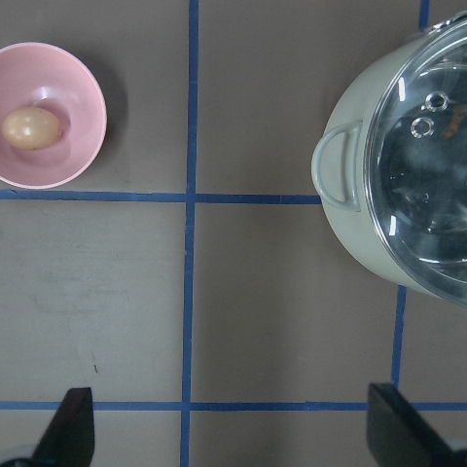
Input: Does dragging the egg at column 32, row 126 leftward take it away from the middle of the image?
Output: Yes
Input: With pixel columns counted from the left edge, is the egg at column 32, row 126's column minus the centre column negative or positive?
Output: Negative
